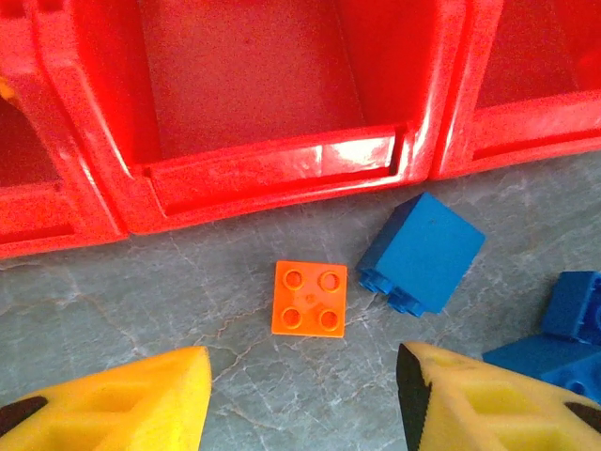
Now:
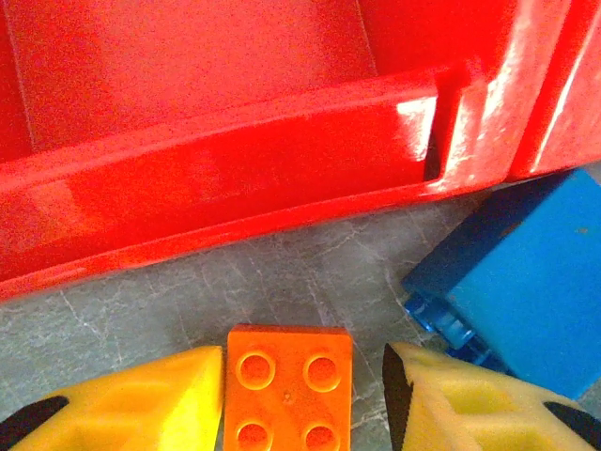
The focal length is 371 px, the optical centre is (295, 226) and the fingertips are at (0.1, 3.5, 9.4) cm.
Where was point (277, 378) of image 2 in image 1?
[305, 284]
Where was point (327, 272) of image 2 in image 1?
[332, 233]
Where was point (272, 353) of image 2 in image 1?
[303, 271]
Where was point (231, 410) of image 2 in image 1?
[279, 302]
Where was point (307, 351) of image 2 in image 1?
[323, 270]
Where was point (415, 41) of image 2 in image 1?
[385, 108]
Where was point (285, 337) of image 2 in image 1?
[310, 264]
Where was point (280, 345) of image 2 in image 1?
[307, 267]
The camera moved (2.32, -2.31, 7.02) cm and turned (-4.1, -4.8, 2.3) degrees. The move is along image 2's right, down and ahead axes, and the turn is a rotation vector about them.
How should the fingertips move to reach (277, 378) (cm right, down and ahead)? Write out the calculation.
In image 1: (305, 284)
Lens distortion: small
Without the rotation = (305, 284) rotated by (4.1, 4.8, -2.3) degrees = (338, 256)
Shift in y = 256 − 378 = -122 px
Pixels from centre = 256 − 226 = 30 px
Depth = (focal length × move down − pixels from centre × move ahead) ÷ shift = (371 × (-2.31) − 30 × 7.02) ÷ (-122) = (-857.01 − 210.6) ÷ (-122) = -1067.61 ÷ (-122) = 8.8 cm
Right of the camera = (x − centre x) × depth ÷ focal length = (277 − 295) × 8.8 ÷ 371 = -0.4 cm
Down from the camera = (y − centre y) × depth ÷ focal length = (378 − 226) × 8.8 ÷ 371 = 3.6 cm
Offset = (right, down, depth) − fingertips = (-0.4, 3.6, 8.8) − (0.1, 3.5, 9.4) = (-0.5, 0.1, -0.6) cm
Is that point where the fingertips would close? yes
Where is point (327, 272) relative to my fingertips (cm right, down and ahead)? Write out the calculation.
In image 1: (332, 233)
Lens distortion: small
Without the rotation = (332, 233) rotated by (4.1, 4.8, -2.3) degrees = (364, 204)
Shift in y = 204 − 272 = -68 px
Pixels from centre = 204 − 226 = -22 px
Depth = (focal length × move down − pixels from centre × move ahead) ÷ shift = (371 × (-2.31) − (-22) × 7.02) ÷ (-68) = (-857.01 − (-154.44)) ÷ (-68) = -702.57 ÷ (-68) = 10.3 cm
Right of the camera = (x − centre x) × depth ÷ focal length = (327 − 295) × 10.3 ÷ 371 = 0.9 cm
Down from the camera = (y − centre y) × depth ÷ focal length = (272 − 226) × 10.3 ÷ 371 = 1.3 cm
Offset = (right, down, depth) − fingertips = (0.9, 1.3, 10.3) − (0.1, 3.5, 9.4) = (0.8, -2.2, 0.9) cm
Is that point where the fingertips would close? no
